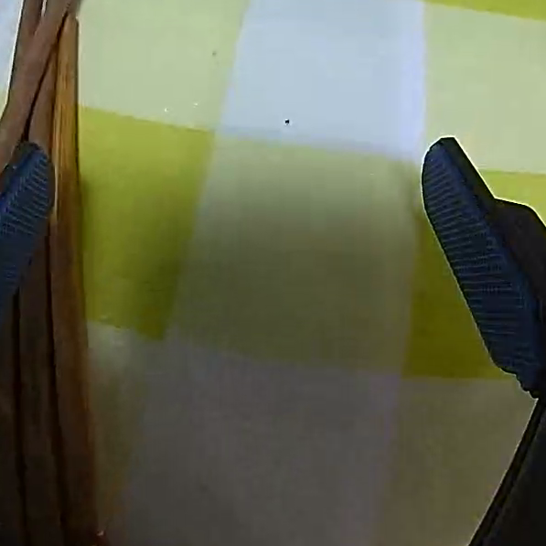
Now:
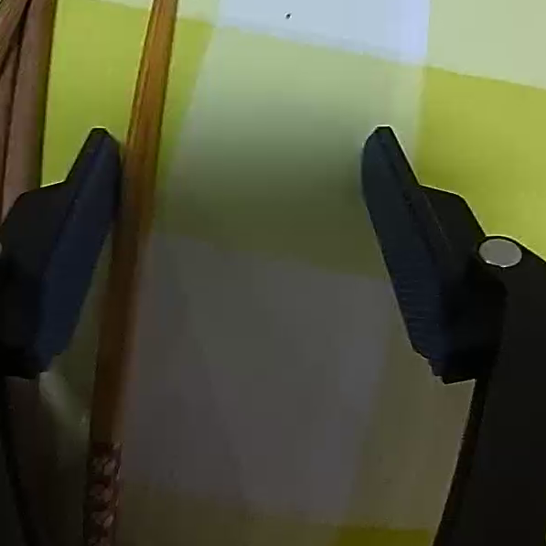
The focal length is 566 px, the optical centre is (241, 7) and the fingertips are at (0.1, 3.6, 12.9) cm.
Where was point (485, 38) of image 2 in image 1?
[481, 127]
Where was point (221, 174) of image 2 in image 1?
[228, 278]
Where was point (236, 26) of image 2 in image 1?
[238, 135]
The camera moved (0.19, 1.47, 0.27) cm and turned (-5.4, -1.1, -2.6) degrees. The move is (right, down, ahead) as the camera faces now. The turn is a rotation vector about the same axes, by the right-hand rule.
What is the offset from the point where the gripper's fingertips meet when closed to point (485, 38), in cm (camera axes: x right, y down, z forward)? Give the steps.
Match in image 1: (481, 127)
Lens distortion: too large to triangulate
Estimated depth ≈ 14.6 cm
Right of the camera ≈ 6.7 cm
Down from the camera ≈ 0.9 cm
Offset = (right, down, depth) - fingertips = (6.7, 0.9, 14.6) - (0.1, 3.6, 12.9) = (6.6, -2.7, 1.7) cm
Between the fingers? no
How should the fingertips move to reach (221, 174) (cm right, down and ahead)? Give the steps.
Match in image 1: (228, 278)
Lens distortion: too large to triangulate
Estimated depth ≈ 12.6 cm
Right of the camera = (x - centre x) × depth / focal length = (221 - 241) × 12.6 / 566 = -0.4 cm
Down from the camera = (y - centre y) × depth / focal length = (174 - 7) × 12.6 / 566 = 3.7 cm
Offset = (right, down, depth) - fingertips = (-0.4, 3.7, 12.6) - (0.1, 3.6, 12.9) = (-0.5, 0.1, -0.3) cm
Between the fingers? yes
